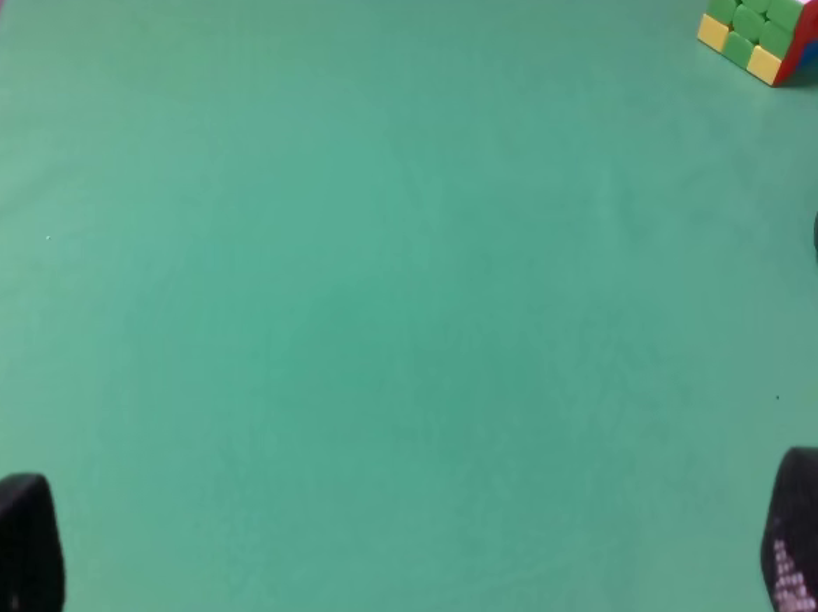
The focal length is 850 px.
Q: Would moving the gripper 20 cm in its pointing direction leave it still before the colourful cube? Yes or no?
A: yes
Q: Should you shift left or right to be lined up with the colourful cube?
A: Right.
